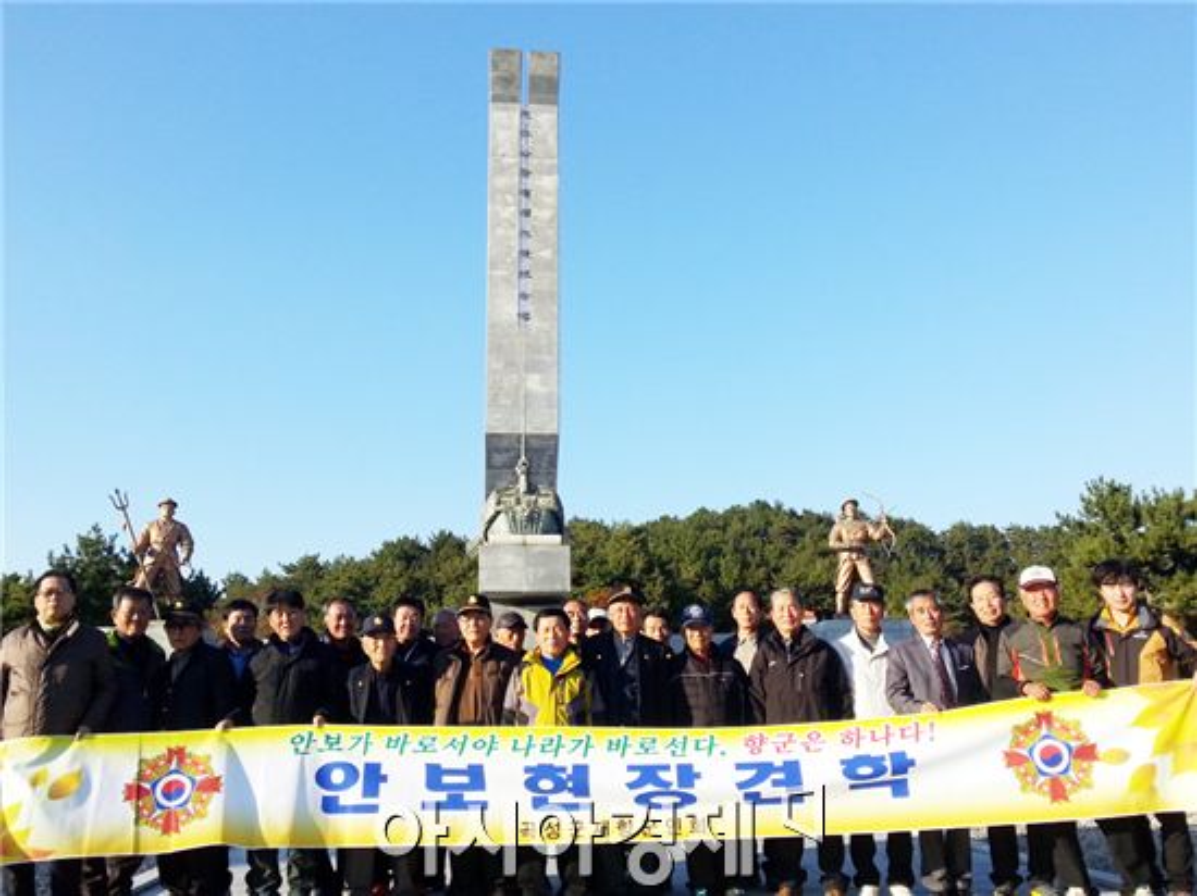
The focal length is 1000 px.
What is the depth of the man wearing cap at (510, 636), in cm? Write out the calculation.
Endpoints: (516, 611), (516, 656)
Actual size ≈ 22.0 cm
Apparent size = 656 - 611 = 45 px
Depth = focal length · actual size / apparent size = 1000 · 22.0 / 45 = 488.9 cm
